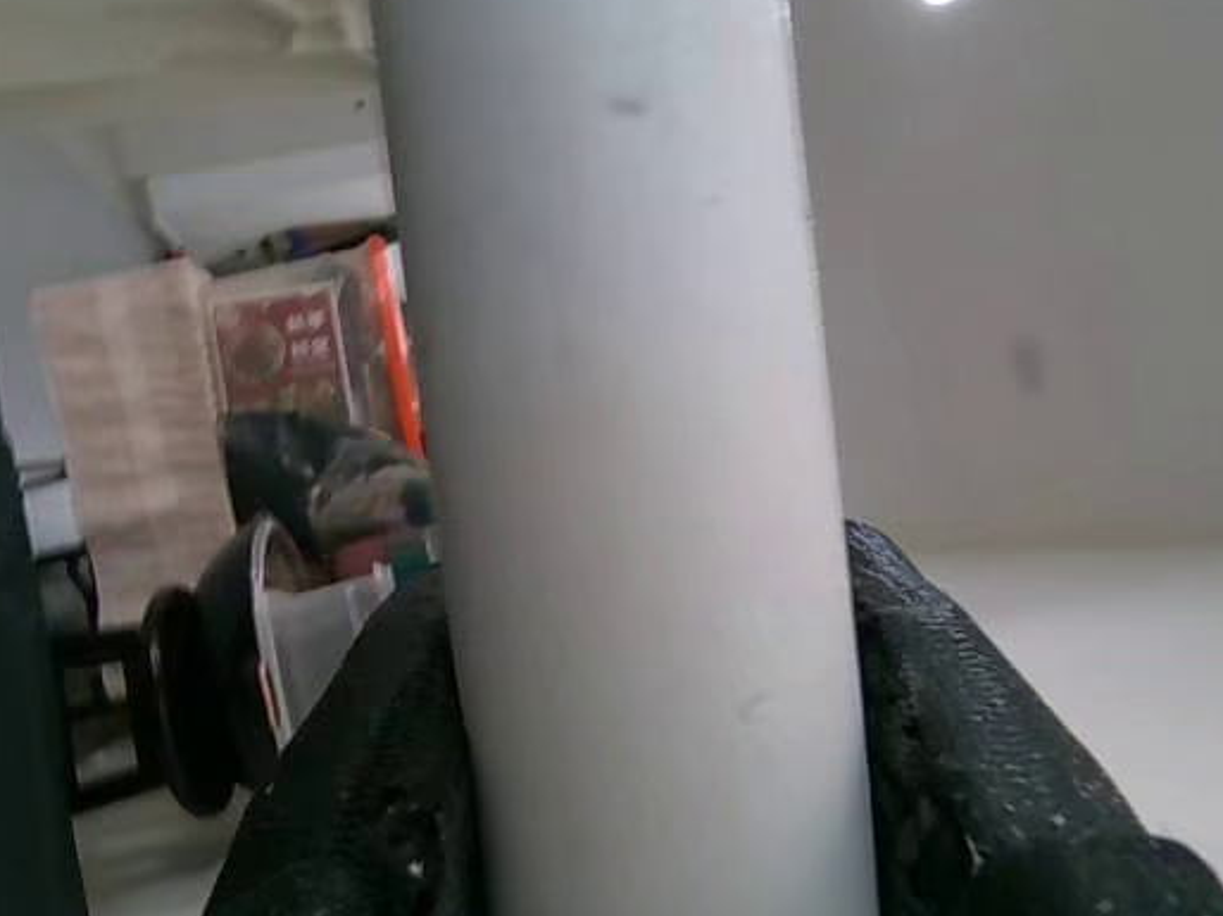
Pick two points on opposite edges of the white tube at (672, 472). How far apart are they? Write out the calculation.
True size ≈ 2.7 cm
Edges: (442, 497), (832, 455)
Apparent size = √((832 − 442)² + (497 − 455)²) = 392 px
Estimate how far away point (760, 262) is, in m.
0.062
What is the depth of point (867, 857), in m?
0.065
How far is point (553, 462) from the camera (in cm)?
6.2
